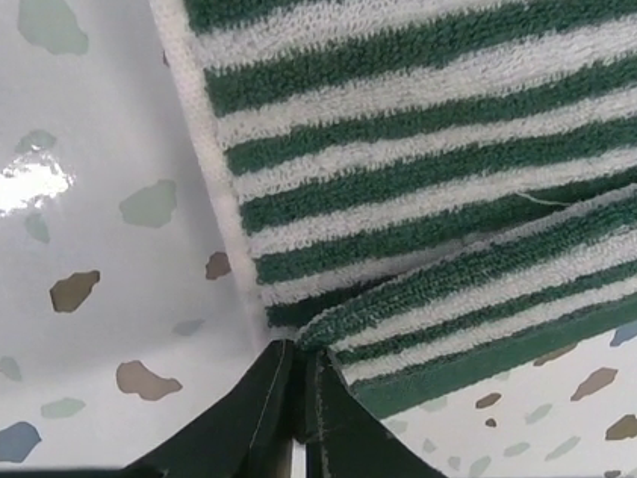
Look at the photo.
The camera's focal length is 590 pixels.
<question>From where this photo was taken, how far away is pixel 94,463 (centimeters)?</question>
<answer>Measured from the camera, pixel 94,463 is 18.0cm away.</answer>
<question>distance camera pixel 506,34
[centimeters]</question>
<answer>In camera coordinates, pixel 506,34 has a depth of 13.8cm.</answer>
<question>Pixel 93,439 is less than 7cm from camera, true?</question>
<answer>No.</answer>
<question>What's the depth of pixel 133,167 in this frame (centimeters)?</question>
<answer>Pixel 133,167 lies at roughly 14.3cm from the camera.</answer>
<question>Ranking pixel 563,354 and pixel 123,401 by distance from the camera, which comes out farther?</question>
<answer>Comparing how far pixel 563,354 and pixel 123,401 are from the camera, the farther is pixel 563,354.</answer>
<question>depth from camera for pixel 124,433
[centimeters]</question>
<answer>From the lens, pixel 124,433 is about 17.8cm away.</answer>
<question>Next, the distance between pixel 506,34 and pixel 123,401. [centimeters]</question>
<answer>The actual distance between pixel 506,34 and pixel 123,401 is close to 14.3cm.</answer>
